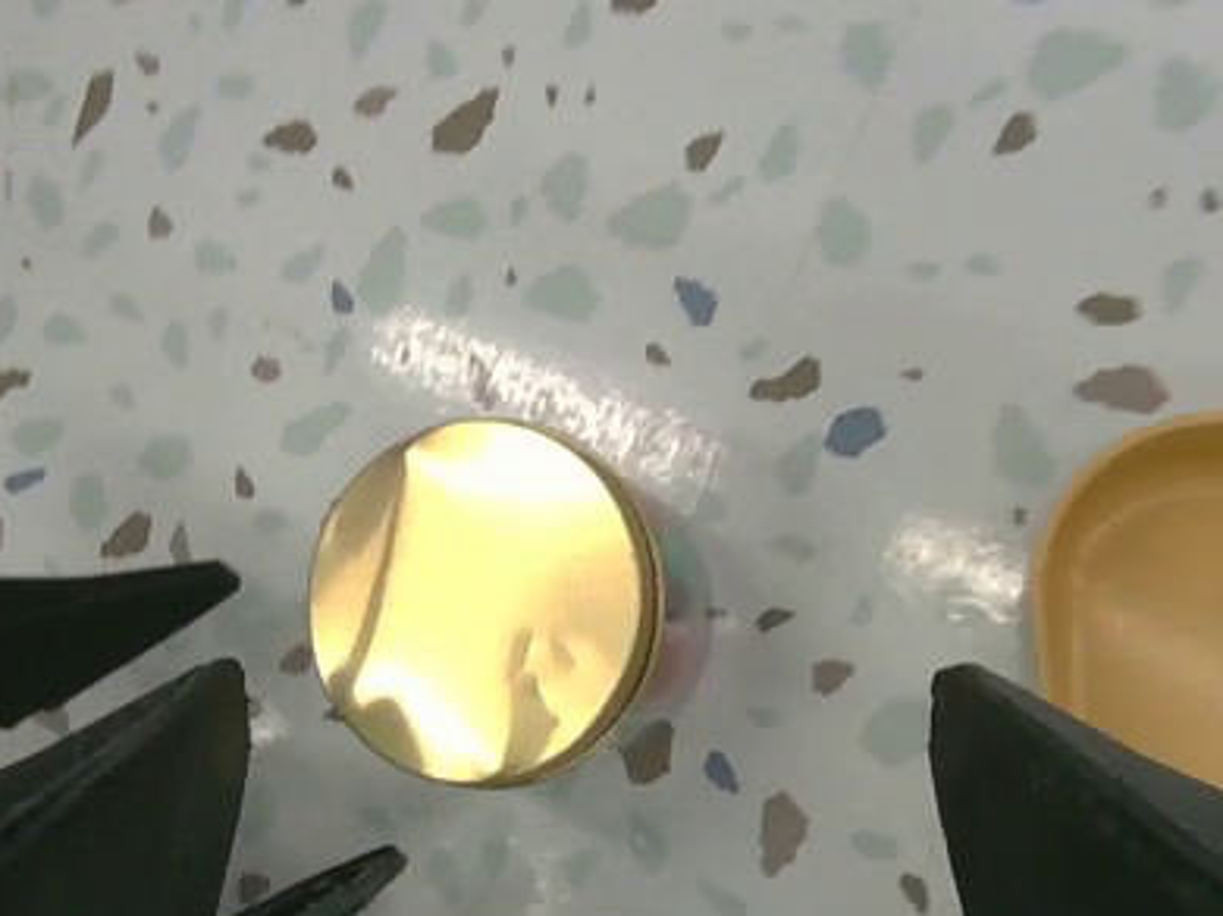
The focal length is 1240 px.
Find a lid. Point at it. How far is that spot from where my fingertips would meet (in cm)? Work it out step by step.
Where the fingertips would meet: at (584, 695), depth ~ 14.9 cm
Lid: at (484, 597), depth ~ 27.1 cm
Forward = object depth - fingertip depth = 27.1 - 14.9 = 12.2 cm
Right of the fingertips ~ -2.3 cm
Down from the fingertips ~ -0.7 cm
Distance = sqrt(forward**2 + right**2 + down**2) = sqrt(12.2**2 + (-2.3)**2 + (-0.7)**2) = 12.4 cm
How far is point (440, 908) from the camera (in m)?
0.338
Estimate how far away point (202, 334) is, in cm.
38.3
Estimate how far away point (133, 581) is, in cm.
31.9
